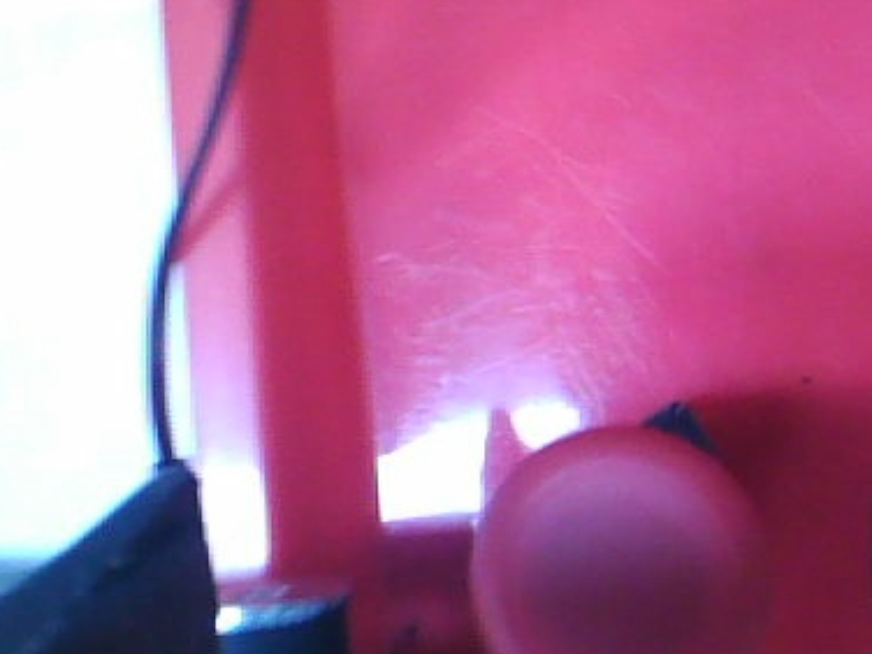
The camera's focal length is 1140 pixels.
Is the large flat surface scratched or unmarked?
Scratched
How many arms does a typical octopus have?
A typical octopus has eight arms.
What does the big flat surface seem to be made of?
Plastic, it seems
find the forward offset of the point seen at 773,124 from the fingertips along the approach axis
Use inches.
About 4.6 inches along the axis.
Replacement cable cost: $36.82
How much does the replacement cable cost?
$36.82
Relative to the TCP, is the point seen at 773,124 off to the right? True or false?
true
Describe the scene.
This is a blurry close-up of a bright pinkish-red surface with fine scratches and a raised vertical strip. A rounded reddish object sits at the lower right, and dark parts and a thin dark cable are on the left. Very bright white areas show along the left side and near the lower middle.
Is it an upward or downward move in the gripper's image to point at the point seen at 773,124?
Up, in its own frame.
